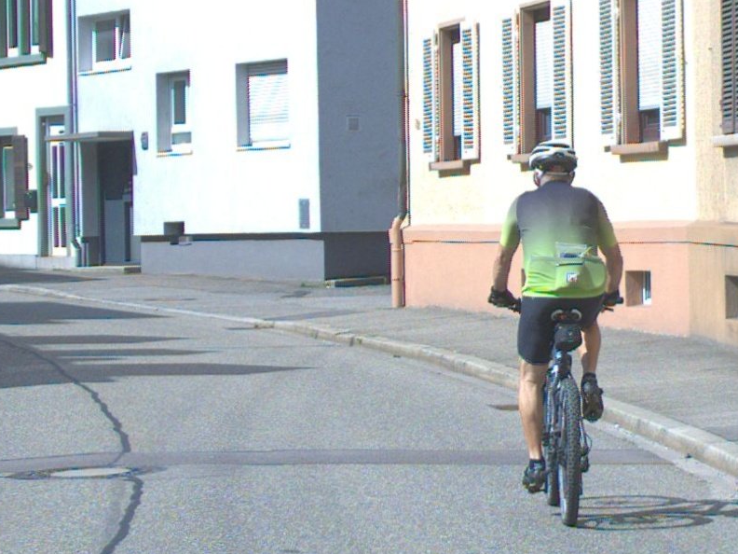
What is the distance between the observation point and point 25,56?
2380 inches

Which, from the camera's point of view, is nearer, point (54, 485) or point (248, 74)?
point (54, 485)

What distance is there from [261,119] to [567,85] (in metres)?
18.9

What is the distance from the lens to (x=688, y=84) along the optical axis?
28.8m

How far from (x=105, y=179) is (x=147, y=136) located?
150cm

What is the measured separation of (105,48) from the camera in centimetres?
5721

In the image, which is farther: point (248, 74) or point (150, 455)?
point (248, 74)

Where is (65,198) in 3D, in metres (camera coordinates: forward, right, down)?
(58.96, -5.58, -1.44)

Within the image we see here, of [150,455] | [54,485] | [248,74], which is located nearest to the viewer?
[54,485]

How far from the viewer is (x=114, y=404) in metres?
23.5

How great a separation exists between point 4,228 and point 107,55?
5.78 m

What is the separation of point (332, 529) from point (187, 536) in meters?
0.78

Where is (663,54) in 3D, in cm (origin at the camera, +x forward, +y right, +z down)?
(3007, 279, -208)

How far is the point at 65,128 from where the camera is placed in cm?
5902

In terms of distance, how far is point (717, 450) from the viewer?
61.1ft

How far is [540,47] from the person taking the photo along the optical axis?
3357cm

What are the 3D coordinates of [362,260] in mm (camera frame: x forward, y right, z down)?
(49775, -98, -246)

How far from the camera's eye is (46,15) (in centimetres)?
6013

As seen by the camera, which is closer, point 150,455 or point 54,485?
point 54,485

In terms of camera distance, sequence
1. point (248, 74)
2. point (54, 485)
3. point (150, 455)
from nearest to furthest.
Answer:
point (54, 485), point (150, 455), point (248, 74)

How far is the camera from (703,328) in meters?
28.5

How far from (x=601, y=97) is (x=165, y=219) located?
24.2 metres

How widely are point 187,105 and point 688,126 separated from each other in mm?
26470
